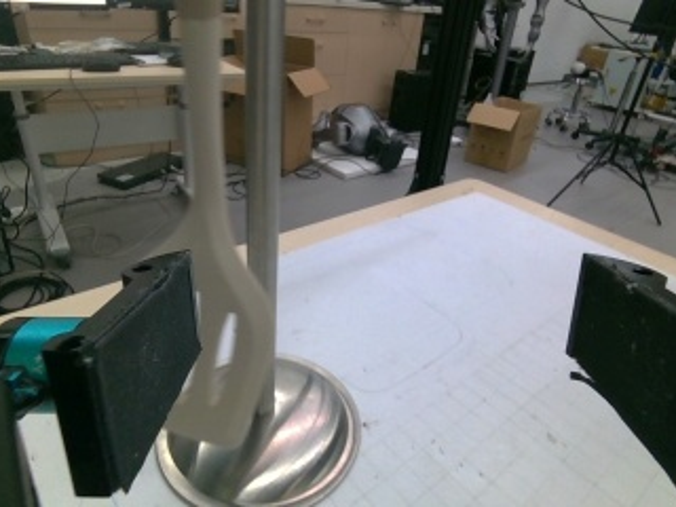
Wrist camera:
Given point (117, 254) and point (381, 182), return the one closer to the camera. Answer in a sentence. In this photo, of point (117, 254) and point (381, 182), the one closer to the camera is point (117, 254).
i need the depth for point (180, 100)
In m, please. Answer in a sentence. From where the picture was taken, point (180, 100) is about 1.9 meters away.
Can you measure point (398, 43) to point (117, 254) in m? Tell me briefly. Point (398, 43) and point (117, 254) are 2.7 meters apart.
Is point (144, 425) nearer to the point the photo was taken from than point (398, 43)? Reply YES or NO. YES
Tell me how far into the scene point (303, 372) sits, measured from the camera. In m, please. Tell me briefly. From the lens, point (303, 372) is about 0.4 meters away.
